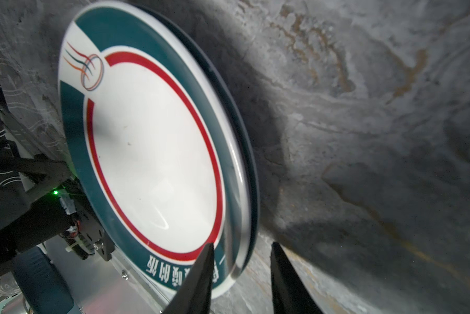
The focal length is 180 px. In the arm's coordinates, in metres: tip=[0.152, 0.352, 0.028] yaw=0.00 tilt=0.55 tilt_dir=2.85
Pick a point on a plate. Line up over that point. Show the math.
Plate: at (160, 155)
Spot straight below the gripper: (240, 252)
Gap right in the image ≈ -0.065 m
Gap up in the image ≈ 0.039 m
Image right, in the arm's axes = (cos(yaw), sin(yaw)) = (cos(0.00), sin(0.00)) = (1.000, 0.000)
Image up, in the arm's axes = (-sin(yaw), cos(yaw)) = (0.000, 1.000)
Move = gap right × image right + gap up × image up = -0.065 × (1.000, 0.000) + 0.039 × (0.000, 1.000) = (-0.065, 0.039) m
Goal = tip + move = (0.152, 0.352) + (-0.065, 0.039) = (0.087, 0.391) m
Distance to move = √((-0.065)² + 0.039²) = 0.076 m
Already lined up (within 0.02 m)? 0.076 ≥ 0.02, so no
